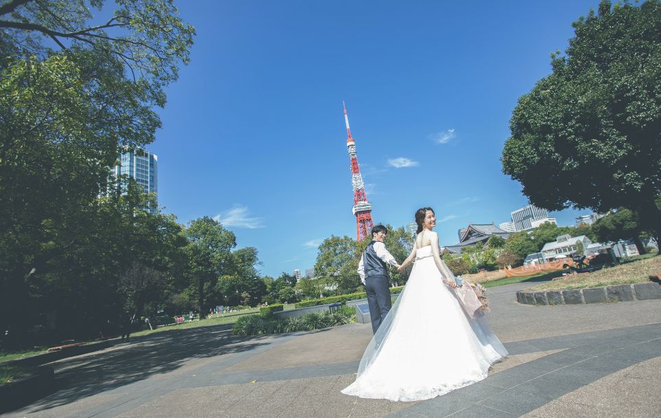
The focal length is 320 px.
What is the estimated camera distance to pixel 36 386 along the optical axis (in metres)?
6.33

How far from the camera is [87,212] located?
1049 cm

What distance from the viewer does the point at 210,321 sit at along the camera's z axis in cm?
3241

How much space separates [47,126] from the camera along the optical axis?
9266 millimetres

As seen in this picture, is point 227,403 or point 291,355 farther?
point 291,355

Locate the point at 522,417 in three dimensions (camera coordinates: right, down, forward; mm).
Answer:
(1393, 1518, 2354)

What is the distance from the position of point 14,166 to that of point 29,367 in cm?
518

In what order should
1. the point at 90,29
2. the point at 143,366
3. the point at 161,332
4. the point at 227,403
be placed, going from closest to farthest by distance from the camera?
1. the point at 227,403
2. the point at 143,366
3. the point at 90,29
4. the point at 161,332

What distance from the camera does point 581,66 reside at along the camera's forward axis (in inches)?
633

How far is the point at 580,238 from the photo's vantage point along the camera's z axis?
43750 millimetres

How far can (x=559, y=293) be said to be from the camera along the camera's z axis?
8.71 metres

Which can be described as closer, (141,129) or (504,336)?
(504,336)

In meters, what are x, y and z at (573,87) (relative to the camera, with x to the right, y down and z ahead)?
(11.44, -5.73, 15.23)

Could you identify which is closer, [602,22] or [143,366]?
[143,366]

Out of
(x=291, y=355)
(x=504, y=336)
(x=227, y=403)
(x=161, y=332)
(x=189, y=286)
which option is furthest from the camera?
(x=189, y=286)

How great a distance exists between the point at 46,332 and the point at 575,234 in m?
69.1

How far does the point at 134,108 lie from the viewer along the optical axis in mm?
11672

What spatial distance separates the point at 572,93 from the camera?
1502 centimetres

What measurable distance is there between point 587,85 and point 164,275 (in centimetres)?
2997

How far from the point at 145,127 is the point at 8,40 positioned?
443 cm

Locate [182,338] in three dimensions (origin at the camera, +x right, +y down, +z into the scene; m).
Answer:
(-7.14, 6.25, 15.56)

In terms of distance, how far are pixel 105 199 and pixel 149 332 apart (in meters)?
17.1

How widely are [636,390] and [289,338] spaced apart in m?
8.76
